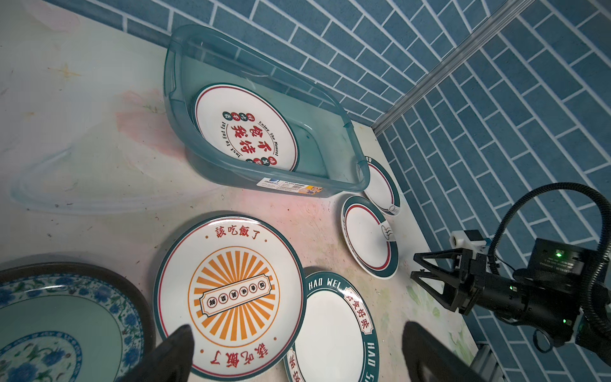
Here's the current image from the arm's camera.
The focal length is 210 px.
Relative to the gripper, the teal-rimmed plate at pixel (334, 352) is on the right.
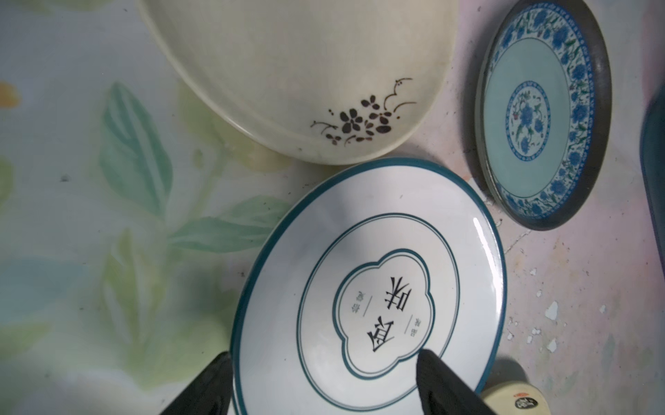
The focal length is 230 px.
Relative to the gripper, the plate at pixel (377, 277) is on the right.
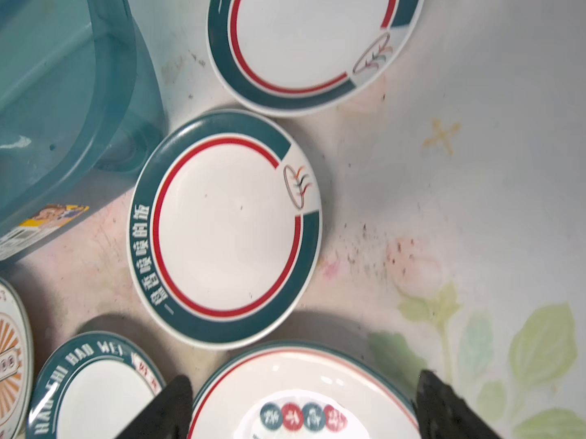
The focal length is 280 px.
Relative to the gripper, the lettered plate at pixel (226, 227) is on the left.
